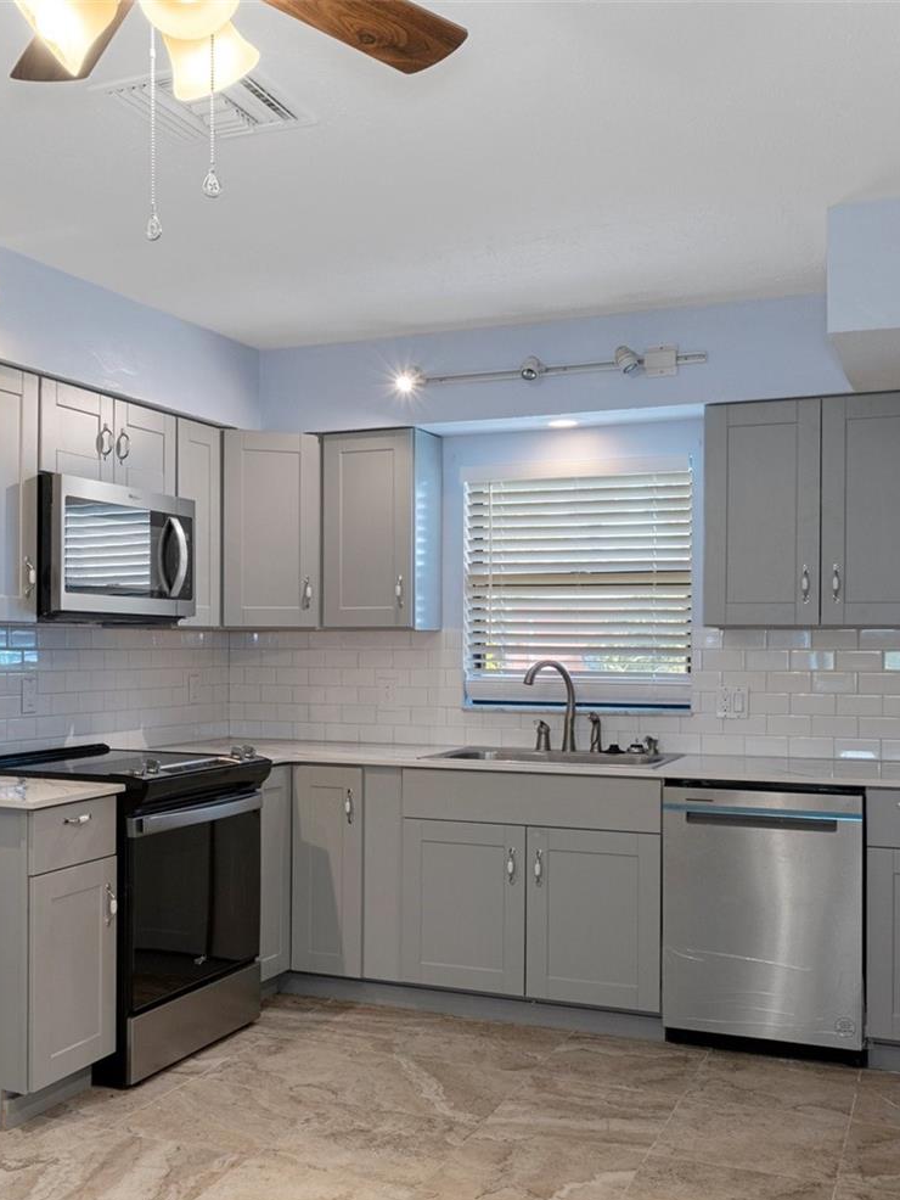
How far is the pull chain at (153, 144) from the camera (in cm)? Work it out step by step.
Endpoints: (154, 29), (153, 241)
Physical size ≈ 26.8 cm
Size in pixels = √((154 - 153)² + (241 - 29)²) = 212 px
Focal length ≈ 1190 px
Depth = focal length · physical size / size in pixels = 1190 · 26.8 / 212 = 150.4 cm
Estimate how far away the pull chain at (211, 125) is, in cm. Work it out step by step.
Endpoints: (212, 34), (212, 199)
Physical size ≈ 19.9 cm
Size in pixels = 199 - 34 = 165 px
Depth = focal length · physical size / size in pixels = 1190 · 19.9 / 165 = 143.5 cm
